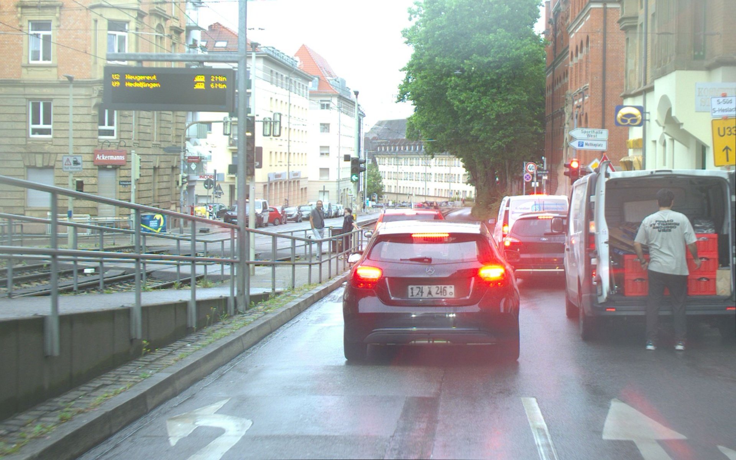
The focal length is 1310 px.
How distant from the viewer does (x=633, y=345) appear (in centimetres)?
1477

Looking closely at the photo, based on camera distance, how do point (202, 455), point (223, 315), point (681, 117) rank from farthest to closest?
point (681, 117) → point (223, 315) → point (202, 455)

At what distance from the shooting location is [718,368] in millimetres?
13161

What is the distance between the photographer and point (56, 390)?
9.17 meters

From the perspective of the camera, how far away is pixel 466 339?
1234cm

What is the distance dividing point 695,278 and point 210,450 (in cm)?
707

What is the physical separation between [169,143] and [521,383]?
62378 millimetres

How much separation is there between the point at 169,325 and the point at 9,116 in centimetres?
5537

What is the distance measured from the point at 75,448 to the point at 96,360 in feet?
7.12

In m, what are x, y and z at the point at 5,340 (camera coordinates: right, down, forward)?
(-2.25, 0.72, 8.23)

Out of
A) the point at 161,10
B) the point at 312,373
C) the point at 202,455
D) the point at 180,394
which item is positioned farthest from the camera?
the point at 161,10

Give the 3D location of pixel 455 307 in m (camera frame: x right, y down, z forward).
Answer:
(0.85, 0.77, 12.50)

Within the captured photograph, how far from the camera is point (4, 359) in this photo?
8206 millimetres

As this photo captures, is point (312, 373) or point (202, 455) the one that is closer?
point (202, 455)

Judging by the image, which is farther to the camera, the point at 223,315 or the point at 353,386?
the point at 223,315

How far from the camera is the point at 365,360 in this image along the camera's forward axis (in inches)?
498

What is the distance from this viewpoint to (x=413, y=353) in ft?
41.1

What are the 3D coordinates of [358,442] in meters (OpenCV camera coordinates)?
(-0.05, 1.48, 8.98)

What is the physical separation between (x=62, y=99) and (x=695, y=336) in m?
54.8

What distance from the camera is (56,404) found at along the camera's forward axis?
9.19 meters

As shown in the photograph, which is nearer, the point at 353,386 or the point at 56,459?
the point at 56,459

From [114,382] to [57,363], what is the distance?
156cm

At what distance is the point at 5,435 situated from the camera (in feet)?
27.0
